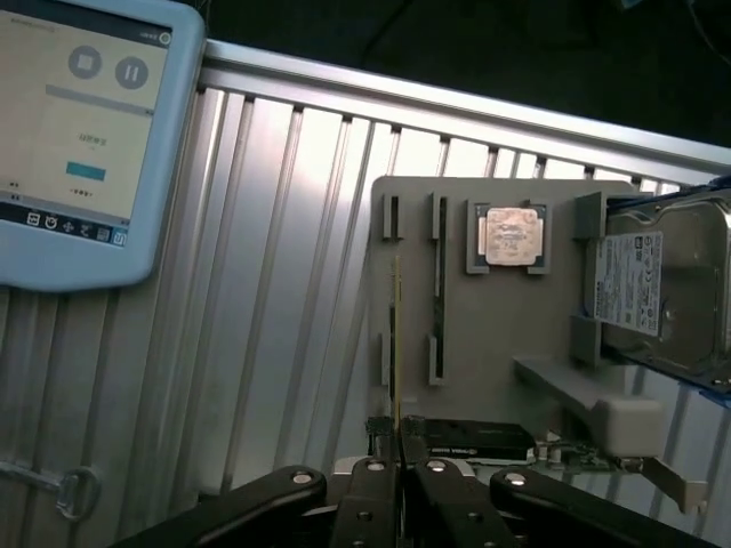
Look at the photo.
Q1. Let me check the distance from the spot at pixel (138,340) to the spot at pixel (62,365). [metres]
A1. 0.067 m

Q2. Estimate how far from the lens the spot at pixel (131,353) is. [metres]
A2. 0.363 m

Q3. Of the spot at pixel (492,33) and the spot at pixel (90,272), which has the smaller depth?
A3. the spot at pixel (90,272)

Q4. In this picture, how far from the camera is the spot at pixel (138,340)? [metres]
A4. 0.363 m

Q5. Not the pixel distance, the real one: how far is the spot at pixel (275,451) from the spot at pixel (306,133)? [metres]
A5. 0.260 m

